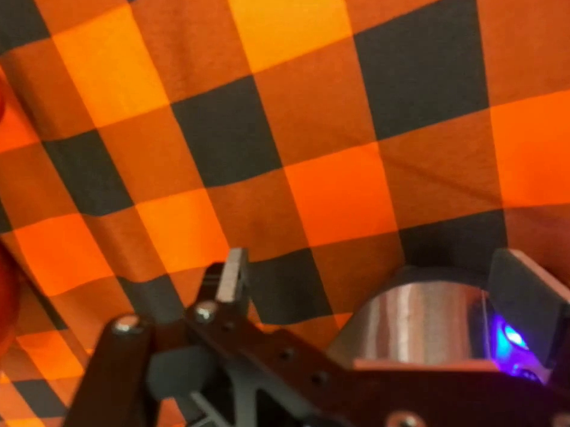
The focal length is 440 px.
(1) Find the distance between pixel (288, 175) and the camera. Report lengths in cm.
Solution: 19.0
(2) What's the as-the-crow-flies distance from the toaster seen at (428, 324) to pixel (241, 328) in cm?
Solution: 7.7
(3) I'm wondering how far pixel (426, 410) is from pixel (240, 211). Report lengths in cm.
Solution: 13.9
(4) At what distance from the camera does pixel (241, 328) appear in cm?
Solution: 10.8
(5) Pixel (83, 138) or pixel (478, 149): which one is nearer the camera?
Solution: pixel (478, 149)
(6) Does pixel (426, 410) or the toaster seen at (428, 324) sit farther from the camera?
Solution: toaster seen at (428, 324)
